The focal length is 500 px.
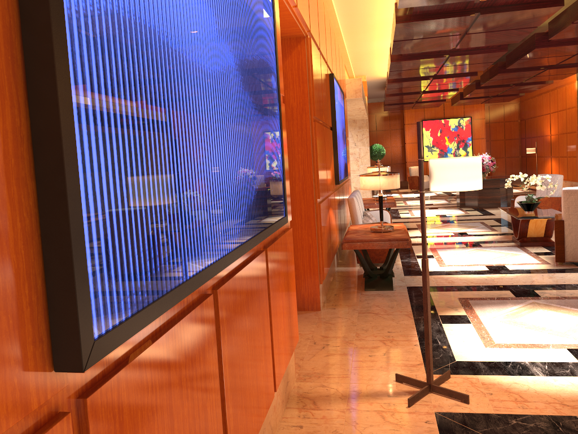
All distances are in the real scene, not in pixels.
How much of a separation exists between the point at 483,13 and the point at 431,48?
2011 millimetres

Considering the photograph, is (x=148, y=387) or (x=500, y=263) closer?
(x=148, y=387)

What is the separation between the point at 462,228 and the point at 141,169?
9.23 meters

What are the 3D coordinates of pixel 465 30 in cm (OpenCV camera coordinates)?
(271, -255, 766)

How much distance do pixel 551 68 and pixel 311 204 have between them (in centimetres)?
983

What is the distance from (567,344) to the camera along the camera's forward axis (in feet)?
12.1

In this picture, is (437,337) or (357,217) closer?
(437,337)

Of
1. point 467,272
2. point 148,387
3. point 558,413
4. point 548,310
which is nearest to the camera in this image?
point 148,387

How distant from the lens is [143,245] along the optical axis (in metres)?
1.11

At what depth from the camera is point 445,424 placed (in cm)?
271

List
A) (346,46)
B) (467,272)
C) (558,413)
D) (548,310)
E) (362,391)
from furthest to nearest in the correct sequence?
(346,46) > (467,272) > (548,310) > (362,391) > (558,413)

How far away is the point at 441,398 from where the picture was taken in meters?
3.01

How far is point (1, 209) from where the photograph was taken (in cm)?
77

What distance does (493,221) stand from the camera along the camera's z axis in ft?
33.8

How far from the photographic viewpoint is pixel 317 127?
4941 mm

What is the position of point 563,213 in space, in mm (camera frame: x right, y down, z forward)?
(3300, 204, 6023)

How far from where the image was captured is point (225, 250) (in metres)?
1.68

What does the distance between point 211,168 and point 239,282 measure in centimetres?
61

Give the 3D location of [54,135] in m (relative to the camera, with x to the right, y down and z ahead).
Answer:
(-0.39, -0.10, 0.83)

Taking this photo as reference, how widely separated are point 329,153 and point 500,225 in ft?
16.8

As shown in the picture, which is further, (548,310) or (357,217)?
(357,217)

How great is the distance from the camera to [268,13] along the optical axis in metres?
2.59

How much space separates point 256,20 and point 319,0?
3714 mm
